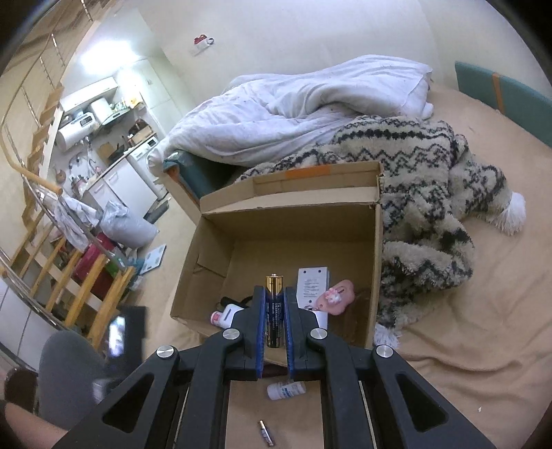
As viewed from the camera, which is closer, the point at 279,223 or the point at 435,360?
the point at 435,360

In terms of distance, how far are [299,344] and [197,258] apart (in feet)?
0.999

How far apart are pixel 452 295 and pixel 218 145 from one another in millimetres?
663

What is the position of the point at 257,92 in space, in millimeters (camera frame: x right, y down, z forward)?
(-94, -818, 975)

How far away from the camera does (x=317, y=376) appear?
6.4 cm

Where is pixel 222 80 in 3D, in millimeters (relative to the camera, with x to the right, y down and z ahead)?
(-425, -1298, 1333)

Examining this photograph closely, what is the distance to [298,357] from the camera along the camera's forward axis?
0.224 feet

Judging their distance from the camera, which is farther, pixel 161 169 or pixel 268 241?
pixel 161 169

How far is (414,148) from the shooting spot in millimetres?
328

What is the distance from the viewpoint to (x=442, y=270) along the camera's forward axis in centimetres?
19.7

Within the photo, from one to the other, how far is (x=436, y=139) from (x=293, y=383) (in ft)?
1.657

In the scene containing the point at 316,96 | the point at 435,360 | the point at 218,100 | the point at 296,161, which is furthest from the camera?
the point at 218,100

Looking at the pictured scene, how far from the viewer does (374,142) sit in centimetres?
38.2

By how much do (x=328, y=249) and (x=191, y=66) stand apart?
6.249 feet

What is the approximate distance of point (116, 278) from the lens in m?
1.325

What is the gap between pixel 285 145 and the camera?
1.952 feet

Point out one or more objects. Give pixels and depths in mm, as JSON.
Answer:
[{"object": "dark blue battery", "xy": [274, 307], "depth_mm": 111}, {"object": "white duvet", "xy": [311, 104], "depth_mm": 610}, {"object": "small white bottle", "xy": [286, 390], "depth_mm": 223}, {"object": "patterned fluffy blanket", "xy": [424, 180], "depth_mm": 284}, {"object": "pink toy", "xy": [336, 297], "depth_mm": 254}, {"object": "open cardboard box", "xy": [376, 263], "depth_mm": 190}]

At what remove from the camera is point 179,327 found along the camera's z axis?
382 mm
